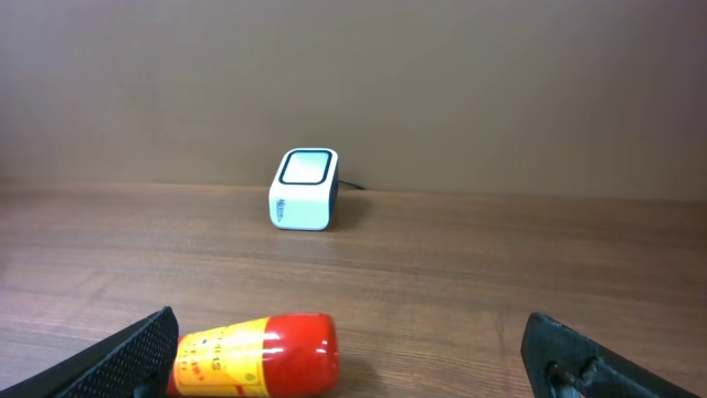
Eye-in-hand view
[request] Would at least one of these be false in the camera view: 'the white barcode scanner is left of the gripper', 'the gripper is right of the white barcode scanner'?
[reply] no
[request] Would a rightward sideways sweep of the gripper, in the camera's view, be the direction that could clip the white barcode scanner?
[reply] no
